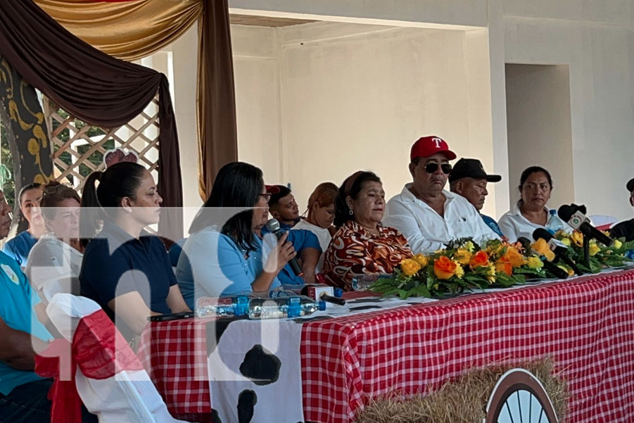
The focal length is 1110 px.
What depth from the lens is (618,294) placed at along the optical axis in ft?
12.7

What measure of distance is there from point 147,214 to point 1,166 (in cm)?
739

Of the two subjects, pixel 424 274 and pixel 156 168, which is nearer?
pixel 424 274

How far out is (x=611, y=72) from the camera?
10307 millimetres

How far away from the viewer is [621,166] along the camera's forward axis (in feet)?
33.9

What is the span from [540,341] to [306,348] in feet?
3.23

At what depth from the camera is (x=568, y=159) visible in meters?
10.1

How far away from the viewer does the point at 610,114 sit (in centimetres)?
1031

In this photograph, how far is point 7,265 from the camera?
3.12 meters

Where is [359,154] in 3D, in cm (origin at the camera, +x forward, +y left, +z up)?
(1047, -40, 54)

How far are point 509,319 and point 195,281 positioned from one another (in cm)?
100

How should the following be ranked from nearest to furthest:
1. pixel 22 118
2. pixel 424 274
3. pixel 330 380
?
pixel 330 380, pixel 424 274, pixel 22 118

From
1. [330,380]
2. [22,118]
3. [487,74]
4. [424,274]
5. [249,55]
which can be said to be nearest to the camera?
[330,380]

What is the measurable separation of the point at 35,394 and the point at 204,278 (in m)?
0.80

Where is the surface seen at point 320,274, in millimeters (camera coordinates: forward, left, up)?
(4494, -14, -251)

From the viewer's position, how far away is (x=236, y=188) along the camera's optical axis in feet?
11.7

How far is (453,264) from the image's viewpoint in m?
3.36

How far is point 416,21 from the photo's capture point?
27.8ft

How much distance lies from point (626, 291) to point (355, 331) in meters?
1.51

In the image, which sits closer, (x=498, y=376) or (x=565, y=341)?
(x=498, y=376)

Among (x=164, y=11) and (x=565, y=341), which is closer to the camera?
(x=565, y=341)

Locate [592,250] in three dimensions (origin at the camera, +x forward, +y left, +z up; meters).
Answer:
(4.17, -1.02, -0.14)

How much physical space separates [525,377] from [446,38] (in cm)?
680
